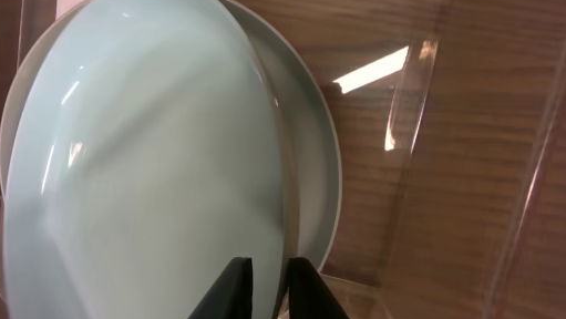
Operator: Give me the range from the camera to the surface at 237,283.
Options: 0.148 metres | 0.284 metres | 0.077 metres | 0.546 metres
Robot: 0.077 metres
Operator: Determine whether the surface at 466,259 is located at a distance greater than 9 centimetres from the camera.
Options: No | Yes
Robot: Yes
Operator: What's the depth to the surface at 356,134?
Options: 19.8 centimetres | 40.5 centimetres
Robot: 19.8 centimetres
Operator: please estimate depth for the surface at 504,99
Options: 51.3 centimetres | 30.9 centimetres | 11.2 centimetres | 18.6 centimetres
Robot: 18.6 centimetres
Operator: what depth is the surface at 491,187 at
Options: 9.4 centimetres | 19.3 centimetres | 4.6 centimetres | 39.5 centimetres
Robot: 19.3 centimetres
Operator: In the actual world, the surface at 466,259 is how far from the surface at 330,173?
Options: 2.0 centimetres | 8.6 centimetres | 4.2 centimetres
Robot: 8.6 centimetres
